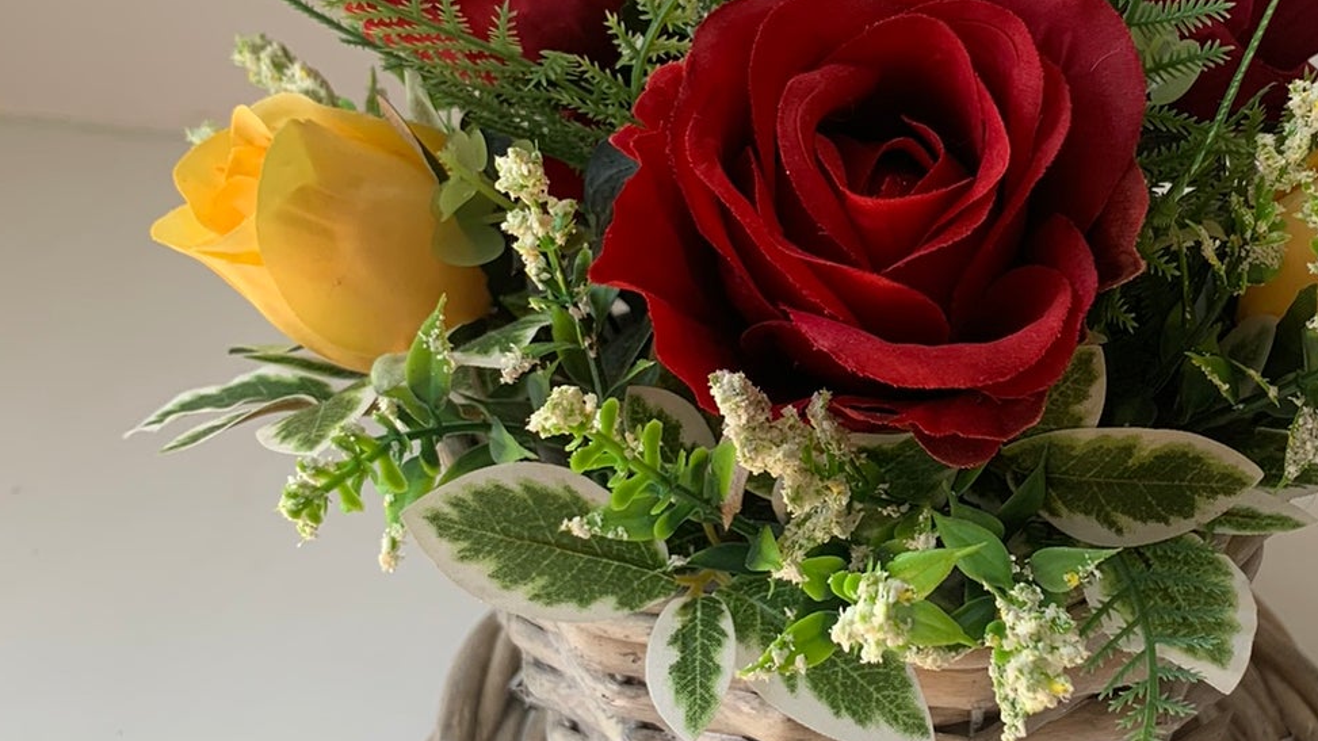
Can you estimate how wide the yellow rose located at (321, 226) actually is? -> around 40 millimeters
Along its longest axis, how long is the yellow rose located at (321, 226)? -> around 58 millimeters
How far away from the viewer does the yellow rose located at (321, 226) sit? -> around 448 millimeters
